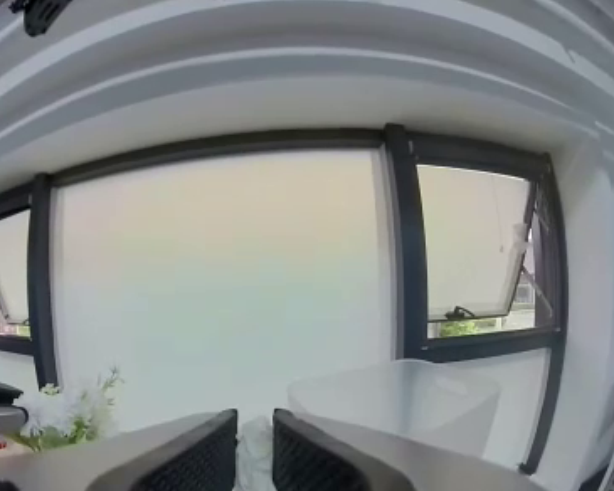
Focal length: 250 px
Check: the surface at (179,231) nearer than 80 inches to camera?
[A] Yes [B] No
[A] Yes
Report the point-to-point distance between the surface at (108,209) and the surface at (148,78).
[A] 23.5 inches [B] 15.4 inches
[A] 23.5 inches
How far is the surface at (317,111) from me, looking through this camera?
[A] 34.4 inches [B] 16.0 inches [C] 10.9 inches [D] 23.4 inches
[A] 34.4 inches
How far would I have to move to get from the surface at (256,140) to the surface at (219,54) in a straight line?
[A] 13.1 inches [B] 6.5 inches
[A] 13.1 inches
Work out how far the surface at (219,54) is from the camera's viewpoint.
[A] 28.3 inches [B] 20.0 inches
[A] 28.3 inches
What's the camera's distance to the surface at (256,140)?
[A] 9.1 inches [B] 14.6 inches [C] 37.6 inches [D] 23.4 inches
[C] 37.6 inches
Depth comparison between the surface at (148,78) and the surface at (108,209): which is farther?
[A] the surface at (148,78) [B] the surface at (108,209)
[B] the surface at (108,209)
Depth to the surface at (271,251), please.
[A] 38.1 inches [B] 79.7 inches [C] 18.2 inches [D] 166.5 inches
[A] 38.1 inches
